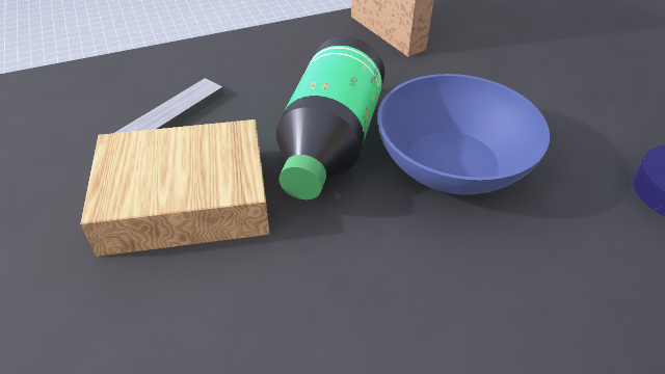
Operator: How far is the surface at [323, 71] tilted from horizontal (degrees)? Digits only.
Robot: 15
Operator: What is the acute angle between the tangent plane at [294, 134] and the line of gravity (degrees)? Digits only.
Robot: 43
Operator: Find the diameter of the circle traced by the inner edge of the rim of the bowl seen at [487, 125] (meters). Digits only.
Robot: 0.120
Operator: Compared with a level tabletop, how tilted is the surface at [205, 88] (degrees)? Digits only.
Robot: 0
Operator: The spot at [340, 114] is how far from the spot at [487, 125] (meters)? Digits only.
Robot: 0.140
